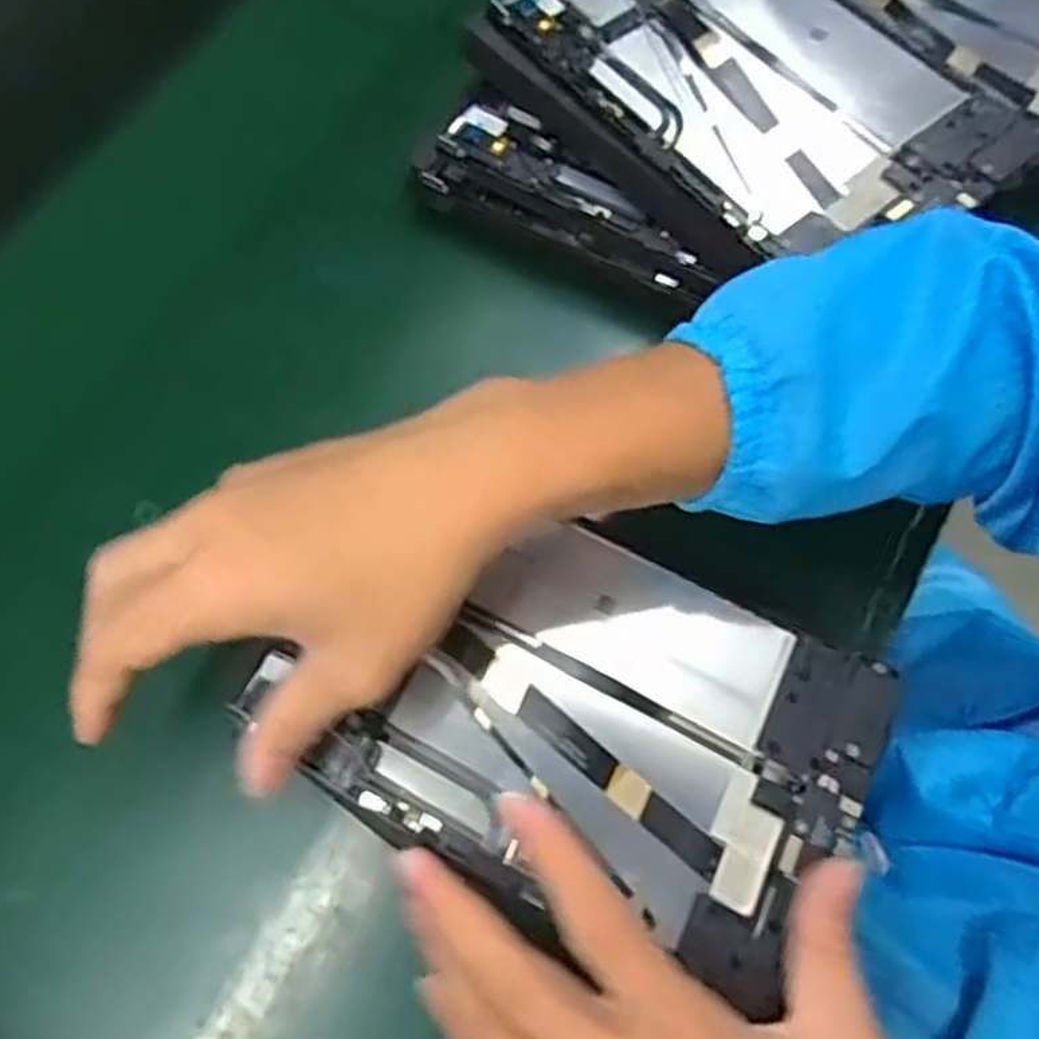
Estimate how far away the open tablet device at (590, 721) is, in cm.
36.3
